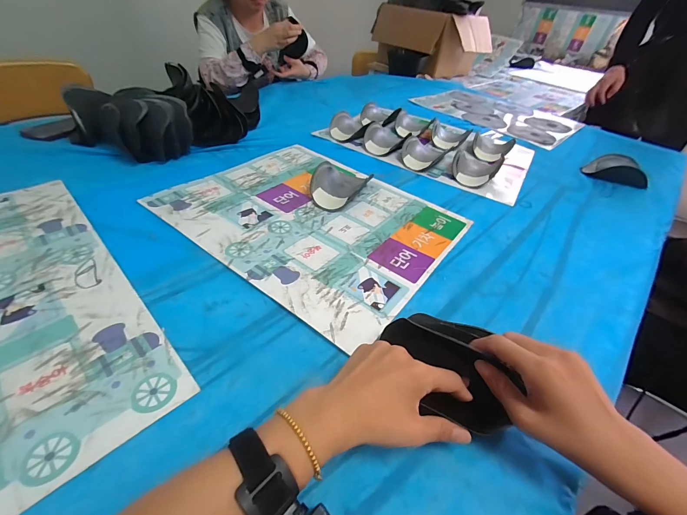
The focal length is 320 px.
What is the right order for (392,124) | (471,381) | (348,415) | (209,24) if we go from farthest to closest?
1. (209,24)
2. (392,124)
3. (471,381)
4. (348,415)

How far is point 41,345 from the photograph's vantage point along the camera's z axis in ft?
1.136

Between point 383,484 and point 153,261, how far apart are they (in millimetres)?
397

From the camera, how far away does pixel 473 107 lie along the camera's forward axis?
129.8 cm

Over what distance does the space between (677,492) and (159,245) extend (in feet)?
1.966

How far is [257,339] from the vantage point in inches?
14.90

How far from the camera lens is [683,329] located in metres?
0.687

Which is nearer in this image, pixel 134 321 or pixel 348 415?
pixel 348 415

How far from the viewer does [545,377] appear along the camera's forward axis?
0.255 meters

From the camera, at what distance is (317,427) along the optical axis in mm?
248

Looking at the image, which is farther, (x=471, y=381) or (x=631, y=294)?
(x=631, y=294)

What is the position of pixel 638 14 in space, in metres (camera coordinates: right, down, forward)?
(1.331, -1.098, 1.437)

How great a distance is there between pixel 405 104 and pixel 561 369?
3.978 ft

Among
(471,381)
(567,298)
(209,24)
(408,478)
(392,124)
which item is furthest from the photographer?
(209,24)

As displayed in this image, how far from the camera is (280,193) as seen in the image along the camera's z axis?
0.623 m

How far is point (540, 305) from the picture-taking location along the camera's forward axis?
0.460 m

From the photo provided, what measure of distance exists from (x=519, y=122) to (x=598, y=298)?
95.2 centimetres

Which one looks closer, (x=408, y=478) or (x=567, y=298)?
(x=408, y=478)

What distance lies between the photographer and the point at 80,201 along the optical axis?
54.1 centimetres

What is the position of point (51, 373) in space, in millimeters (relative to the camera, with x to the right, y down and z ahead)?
(-298, 118, 324)

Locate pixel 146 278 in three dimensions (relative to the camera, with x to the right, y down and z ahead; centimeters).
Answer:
(-26.1, 2.9, 42.3)

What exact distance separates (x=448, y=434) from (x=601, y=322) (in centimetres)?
31.5

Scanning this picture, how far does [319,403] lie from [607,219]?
2.426 feet
